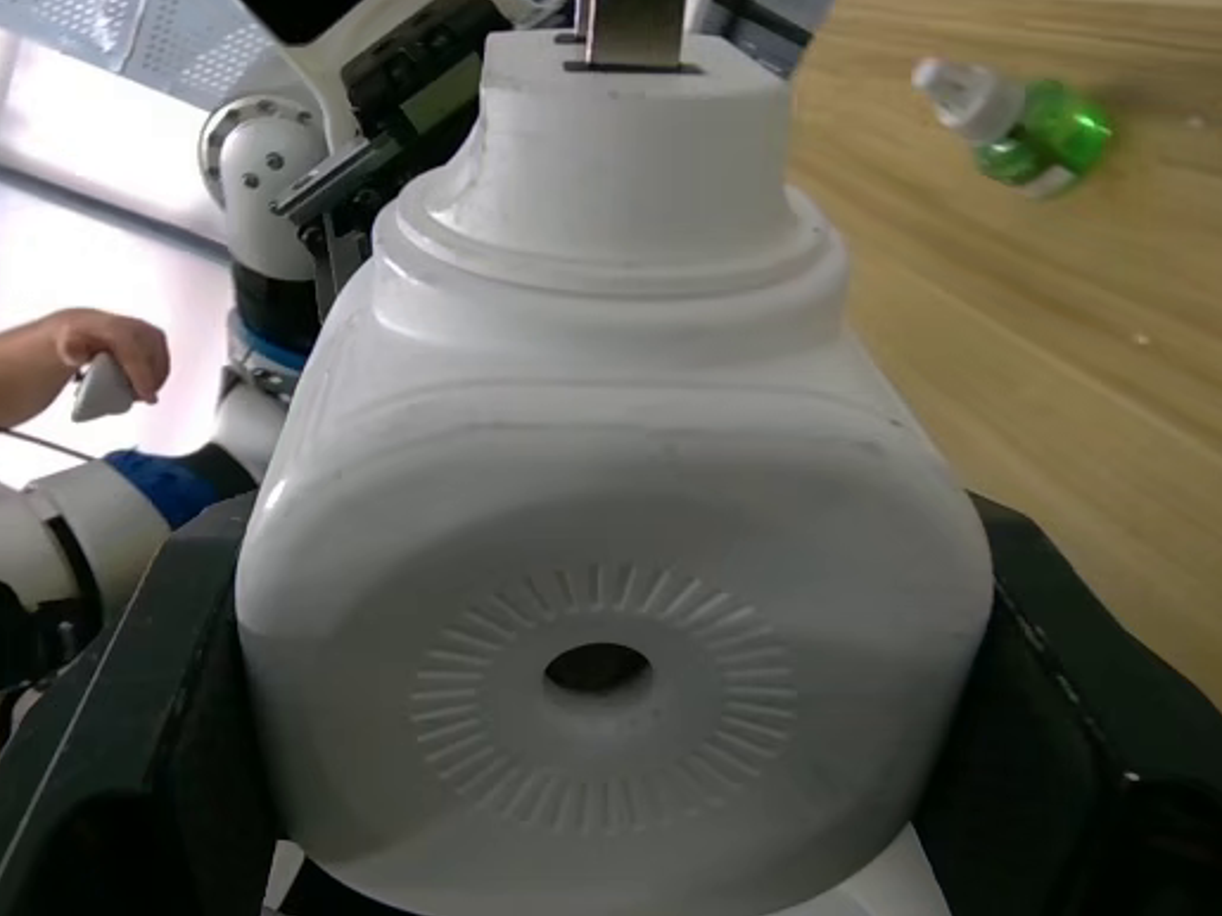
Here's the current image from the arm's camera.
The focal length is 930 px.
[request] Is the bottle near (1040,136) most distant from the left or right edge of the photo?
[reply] Left.
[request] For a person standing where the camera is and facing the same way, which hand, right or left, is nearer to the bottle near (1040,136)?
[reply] Right.
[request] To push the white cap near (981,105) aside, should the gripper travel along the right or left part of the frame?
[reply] Right.
